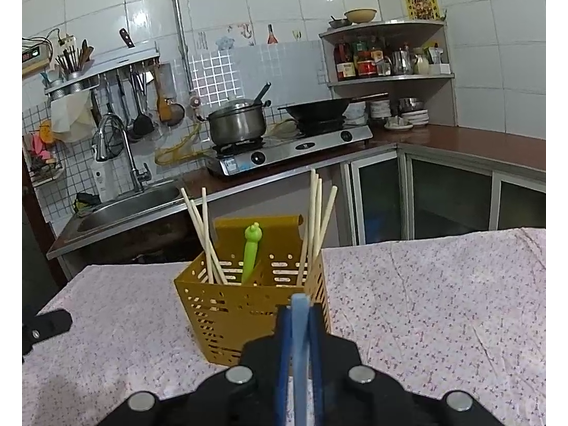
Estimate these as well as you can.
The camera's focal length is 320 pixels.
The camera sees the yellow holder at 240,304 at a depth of 312 millimeters.
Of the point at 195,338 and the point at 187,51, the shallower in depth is the point at 195,338.
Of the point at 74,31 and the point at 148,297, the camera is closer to the point at 148,297.
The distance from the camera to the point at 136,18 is 1276 millimeters.
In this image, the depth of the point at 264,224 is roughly 359 millimeters.
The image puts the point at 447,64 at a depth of 1499 millimeters.
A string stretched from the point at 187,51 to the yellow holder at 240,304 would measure 1524 millimeters.
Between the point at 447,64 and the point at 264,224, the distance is 1719 millimeters.
